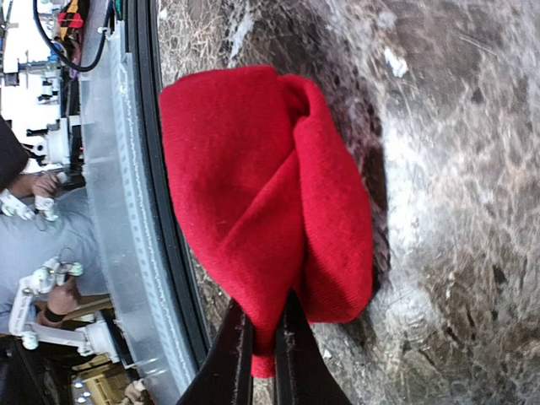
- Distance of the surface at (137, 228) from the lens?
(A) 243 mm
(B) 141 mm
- A
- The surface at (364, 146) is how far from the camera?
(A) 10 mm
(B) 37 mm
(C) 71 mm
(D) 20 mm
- C
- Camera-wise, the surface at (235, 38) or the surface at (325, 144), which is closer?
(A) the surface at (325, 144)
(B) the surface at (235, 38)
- A
